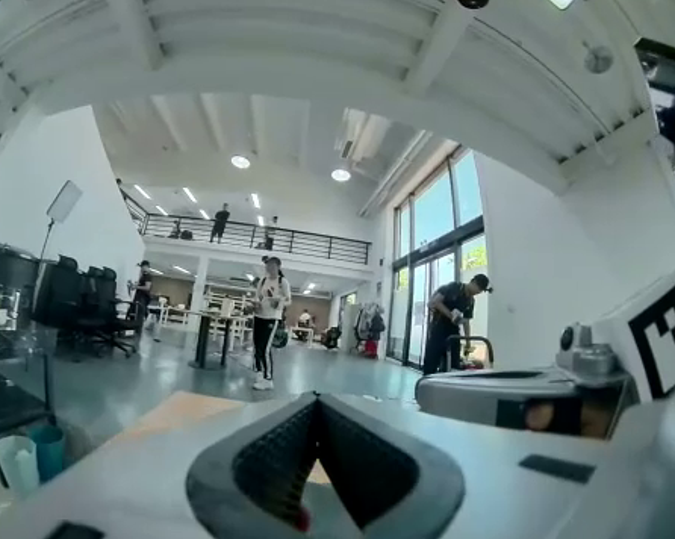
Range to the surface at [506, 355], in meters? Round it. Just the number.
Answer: 2.41
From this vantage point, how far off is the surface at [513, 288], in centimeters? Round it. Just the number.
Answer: 251
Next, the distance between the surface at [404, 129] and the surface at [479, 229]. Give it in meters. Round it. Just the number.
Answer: 2.84
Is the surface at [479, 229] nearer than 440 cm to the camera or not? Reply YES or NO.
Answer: YES
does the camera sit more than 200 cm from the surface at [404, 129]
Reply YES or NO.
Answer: YES
